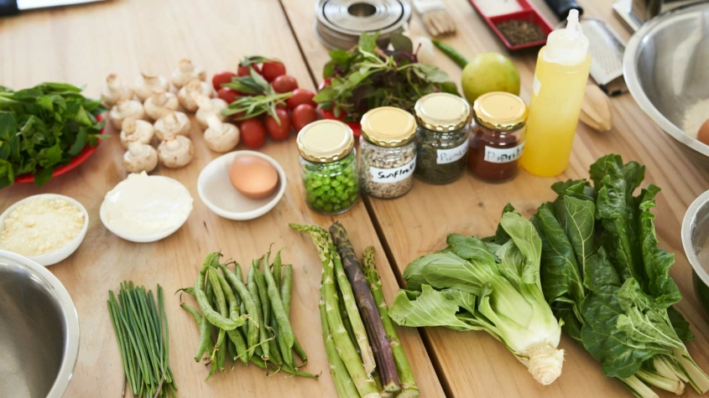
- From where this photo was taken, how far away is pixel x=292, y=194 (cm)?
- 93.2 centimeters.
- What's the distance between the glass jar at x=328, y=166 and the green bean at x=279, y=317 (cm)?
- 16.4 centimeters.
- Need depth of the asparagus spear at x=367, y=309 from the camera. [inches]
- 30.8 inches.
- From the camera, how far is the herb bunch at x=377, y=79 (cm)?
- 95.7 centimeters.
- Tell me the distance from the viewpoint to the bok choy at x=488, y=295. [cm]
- 74.5 centimeters.
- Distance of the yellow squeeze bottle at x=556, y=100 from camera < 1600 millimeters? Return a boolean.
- True
